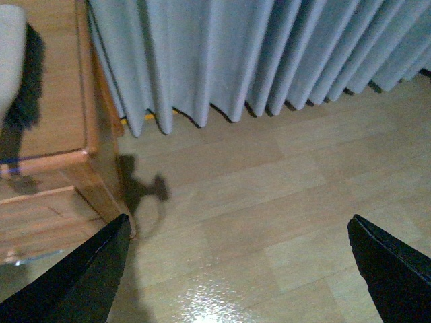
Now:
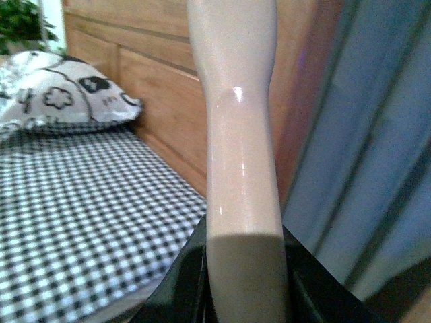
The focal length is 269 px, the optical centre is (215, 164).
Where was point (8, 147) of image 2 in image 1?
out of view
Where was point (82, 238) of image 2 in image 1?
out of view
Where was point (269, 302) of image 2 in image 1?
moved
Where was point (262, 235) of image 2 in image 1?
moved
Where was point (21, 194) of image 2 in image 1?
out of view
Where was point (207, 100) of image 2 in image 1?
moved
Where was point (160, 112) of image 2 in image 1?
out of view
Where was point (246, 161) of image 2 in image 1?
moved
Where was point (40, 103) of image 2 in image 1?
out of view
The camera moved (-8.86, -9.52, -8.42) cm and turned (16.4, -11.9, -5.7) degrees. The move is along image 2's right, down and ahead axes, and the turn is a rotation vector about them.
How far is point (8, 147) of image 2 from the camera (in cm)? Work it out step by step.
Match in image 1: out of view, so can't triangulate
Depth by eye ≈ 69.8 cm
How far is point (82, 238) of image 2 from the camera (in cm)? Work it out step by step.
Match in image 1: out of view, so can't triangulate
Depth by eye ≈ 45.0 cm
